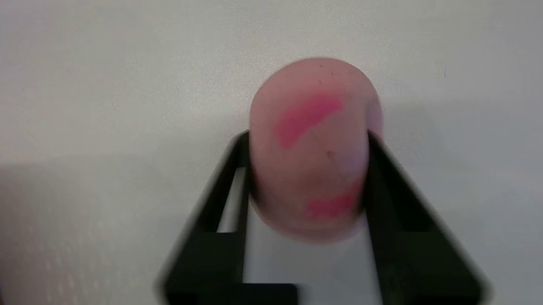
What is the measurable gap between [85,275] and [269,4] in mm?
170

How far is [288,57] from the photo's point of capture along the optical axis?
145 mm

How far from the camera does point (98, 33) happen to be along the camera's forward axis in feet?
0.49

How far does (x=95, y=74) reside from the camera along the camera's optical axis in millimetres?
150

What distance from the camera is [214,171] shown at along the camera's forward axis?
0.496 feet

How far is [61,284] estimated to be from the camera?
15.9 centimetres

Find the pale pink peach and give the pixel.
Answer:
[313, 145]

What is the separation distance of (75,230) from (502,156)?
222 mm

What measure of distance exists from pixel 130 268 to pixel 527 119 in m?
0.21

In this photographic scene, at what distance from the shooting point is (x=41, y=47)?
0.15 meters

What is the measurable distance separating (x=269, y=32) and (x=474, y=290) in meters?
0.13

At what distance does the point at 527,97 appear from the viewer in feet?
0.47

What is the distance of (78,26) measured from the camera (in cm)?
14.8

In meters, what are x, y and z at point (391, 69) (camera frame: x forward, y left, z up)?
(0.144, -0.059, 0.041)

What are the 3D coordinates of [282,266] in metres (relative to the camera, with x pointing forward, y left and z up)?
(0.153, -0.006, -0.059)
